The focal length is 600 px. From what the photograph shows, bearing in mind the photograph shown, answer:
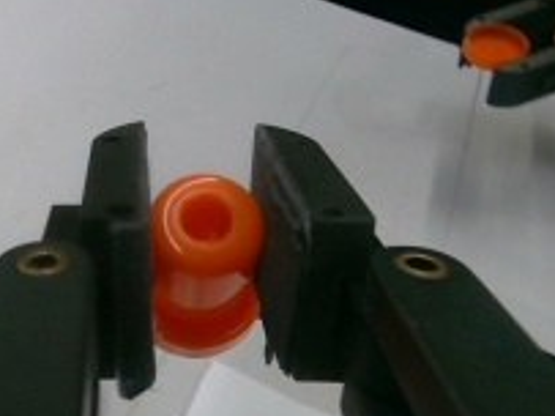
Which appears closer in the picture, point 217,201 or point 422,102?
point 217,201

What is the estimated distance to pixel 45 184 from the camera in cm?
26.4

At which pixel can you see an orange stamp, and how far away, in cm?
(206, 264), 9.5 cm

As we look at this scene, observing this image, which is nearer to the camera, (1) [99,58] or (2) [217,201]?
(2) [217,201]

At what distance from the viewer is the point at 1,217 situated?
242 millimetres

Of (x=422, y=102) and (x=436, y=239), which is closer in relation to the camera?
(x=436, y=239)

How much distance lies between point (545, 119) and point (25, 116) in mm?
337

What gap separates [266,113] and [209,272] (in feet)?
0.882

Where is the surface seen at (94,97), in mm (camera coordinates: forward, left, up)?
(322, 102, 62)

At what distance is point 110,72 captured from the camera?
344 mm

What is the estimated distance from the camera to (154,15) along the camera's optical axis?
0.405 meters

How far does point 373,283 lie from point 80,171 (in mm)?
228

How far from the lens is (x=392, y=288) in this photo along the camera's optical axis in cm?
7.4

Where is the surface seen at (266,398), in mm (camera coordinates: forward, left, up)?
(220, 4, -70)

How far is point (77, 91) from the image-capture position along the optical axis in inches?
12.63

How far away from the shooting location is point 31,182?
262 mm

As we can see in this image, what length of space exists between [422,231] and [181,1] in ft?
0.794

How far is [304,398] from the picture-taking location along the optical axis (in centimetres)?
22.6
